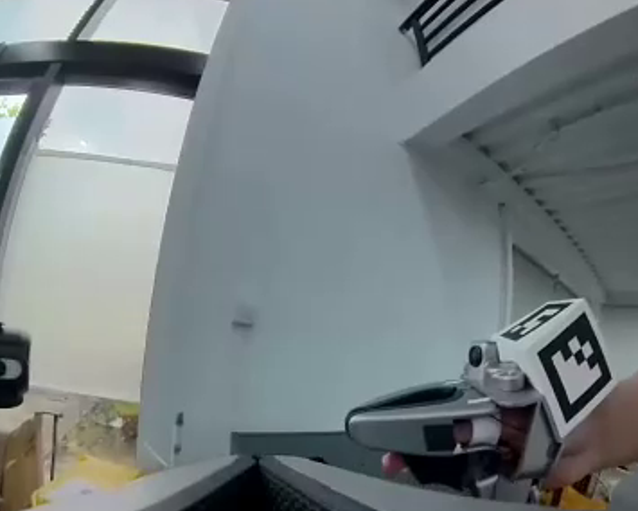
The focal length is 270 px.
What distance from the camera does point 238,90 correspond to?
3.919ft

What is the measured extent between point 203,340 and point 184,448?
45.1cm

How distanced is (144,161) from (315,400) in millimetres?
1424

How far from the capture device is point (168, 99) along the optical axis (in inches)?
52.25

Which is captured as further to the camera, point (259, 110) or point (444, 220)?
point (444, 220)

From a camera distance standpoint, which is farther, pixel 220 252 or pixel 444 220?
pixel 444 220

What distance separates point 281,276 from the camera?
1.105 metres

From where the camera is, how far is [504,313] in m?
1.775

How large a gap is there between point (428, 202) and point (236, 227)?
43.16 inches

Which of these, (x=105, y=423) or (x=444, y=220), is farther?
(x=444, y=220)

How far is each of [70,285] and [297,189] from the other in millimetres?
1137

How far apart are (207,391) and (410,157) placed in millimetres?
1592

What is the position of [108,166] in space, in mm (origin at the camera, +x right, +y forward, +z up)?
(-1011, 1125, 507)

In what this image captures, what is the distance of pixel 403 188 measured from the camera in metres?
1.507

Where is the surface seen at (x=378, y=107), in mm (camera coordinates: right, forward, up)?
(353, 1551, 848)

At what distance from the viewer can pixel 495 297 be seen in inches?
70.29

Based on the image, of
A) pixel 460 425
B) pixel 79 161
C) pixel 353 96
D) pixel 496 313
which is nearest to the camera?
pixel 460 425

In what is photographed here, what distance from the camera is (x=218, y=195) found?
3.469ft

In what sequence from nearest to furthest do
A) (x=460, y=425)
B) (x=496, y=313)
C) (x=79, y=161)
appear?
(x=460, y=425), (x=79, y=161), (x=496, y=313)

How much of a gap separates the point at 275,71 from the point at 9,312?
1778 mm

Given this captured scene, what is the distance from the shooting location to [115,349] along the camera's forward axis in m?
0.950

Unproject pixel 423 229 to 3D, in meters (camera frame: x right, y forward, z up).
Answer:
(0.570, 1.522, 0.153)

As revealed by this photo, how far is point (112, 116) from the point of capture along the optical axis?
1.183 m
